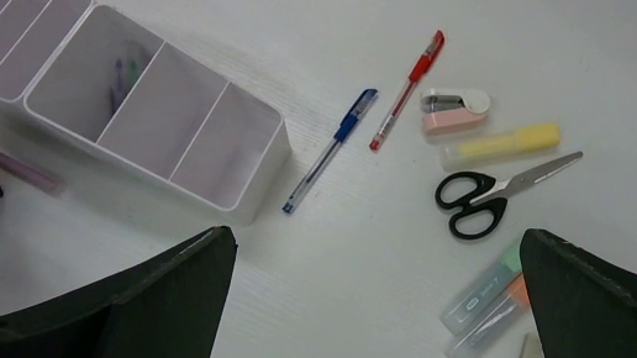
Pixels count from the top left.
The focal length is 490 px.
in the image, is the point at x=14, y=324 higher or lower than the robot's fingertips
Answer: In the image, the point at x=14, y=324 appears lower than the robot's fingertips.
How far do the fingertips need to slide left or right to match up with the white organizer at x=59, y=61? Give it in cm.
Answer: 22.1 centimeters to the left, approximately.
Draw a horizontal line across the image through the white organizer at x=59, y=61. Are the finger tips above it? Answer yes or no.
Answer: No.
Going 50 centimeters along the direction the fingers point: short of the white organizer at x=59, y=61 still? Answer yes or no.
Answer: no
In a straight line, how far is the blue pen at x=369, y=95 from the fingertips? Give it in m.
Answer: 0.346 meters in a straight line.
